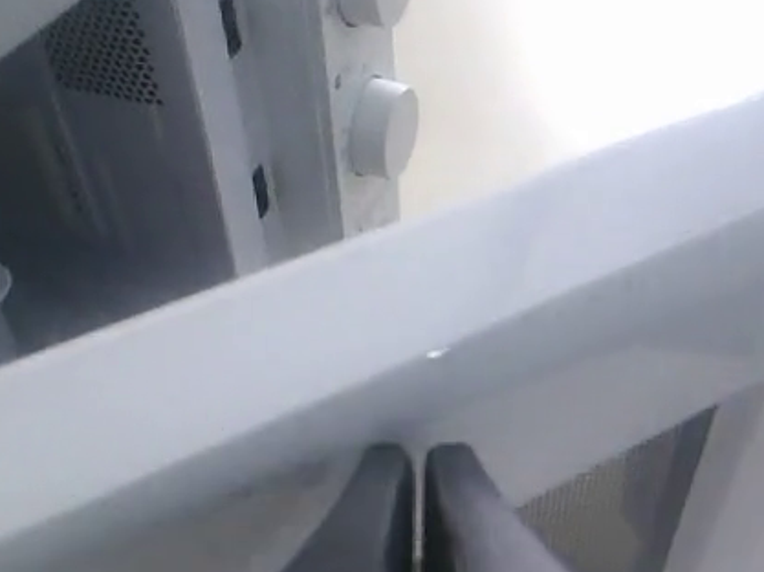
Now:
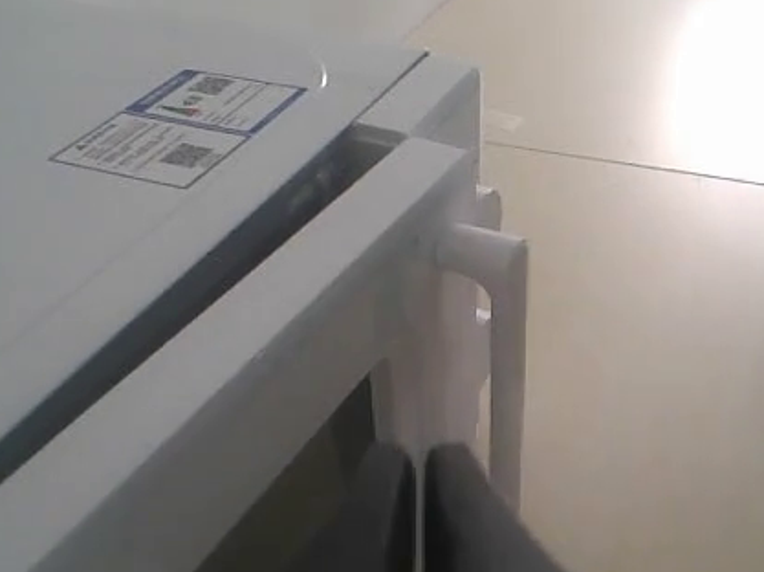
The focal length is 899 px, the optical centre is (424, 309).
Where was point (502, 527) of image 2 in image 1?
on the gripper
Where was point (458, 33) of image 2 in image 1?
out of view
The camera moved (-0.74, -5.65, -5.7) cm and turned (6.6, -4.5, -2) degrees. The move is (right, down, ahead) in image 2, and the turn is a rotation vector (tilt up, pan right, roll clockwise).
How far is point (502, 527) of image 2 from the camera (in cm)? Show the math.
Same point in image 1: it moves with the camera, so can't triangulate
Depth ≈ 9.4 cm
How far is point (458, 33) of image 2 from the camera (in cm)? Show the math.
Same point in image 1: out of view, so can't triangulate
Depth ≈ 113.4 cm
